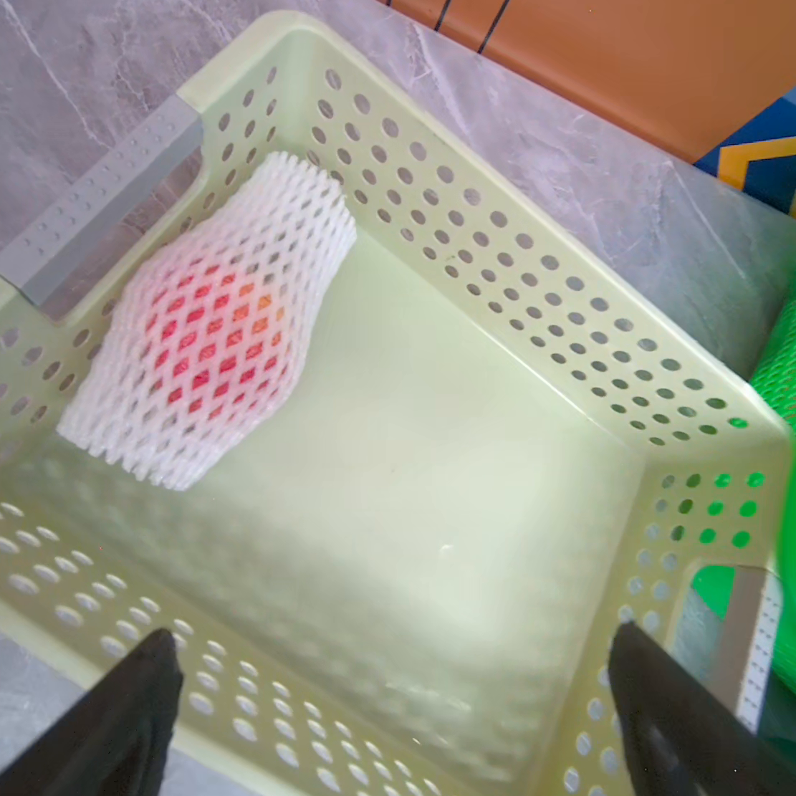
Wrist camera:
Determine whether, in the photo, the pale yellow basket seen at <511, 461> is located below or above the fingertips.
Above.

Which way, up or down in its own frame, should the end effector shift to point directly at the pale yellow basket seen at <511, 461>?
Down.

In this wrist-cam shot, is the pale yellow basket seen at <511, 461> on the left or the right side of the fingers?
Right.

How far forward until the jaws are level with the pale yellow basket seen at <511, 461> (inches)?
6.1 inches.

